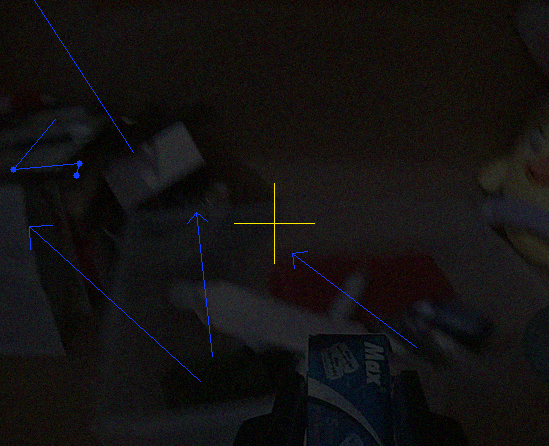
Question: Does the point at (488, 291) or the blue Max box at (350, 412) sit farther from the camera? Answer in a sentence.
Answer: The point at (488, 291) is the more distant one.

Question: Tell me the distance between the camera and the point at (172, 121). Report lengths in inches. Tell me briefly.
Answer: 11.8 in, roughly.

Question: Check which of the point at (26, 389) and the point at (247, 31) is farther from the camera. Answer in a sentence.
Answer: The more distant is the point at (247, 31).

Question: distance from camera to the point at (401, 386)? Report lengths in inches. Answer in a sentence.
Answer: It's about 4.1 in away.

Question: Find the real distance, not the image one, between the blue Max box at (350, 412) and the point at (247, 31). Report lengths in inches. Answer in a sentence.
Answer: That's roughly 12.2 in.

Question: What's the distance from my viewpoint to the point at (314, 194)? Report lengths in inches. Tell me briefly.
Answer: Somewhere near 16.4 in.

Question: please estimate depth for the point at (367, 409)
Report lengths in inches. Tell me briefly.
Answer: Roughly 4.4 in.

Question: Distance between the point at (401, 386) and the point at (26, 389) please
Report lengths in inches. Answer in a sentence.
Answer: It comes to 10.3 in.

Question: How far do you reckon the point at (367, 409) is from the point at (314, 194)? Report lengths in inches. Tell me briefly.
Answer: Roughly 12.5 in.

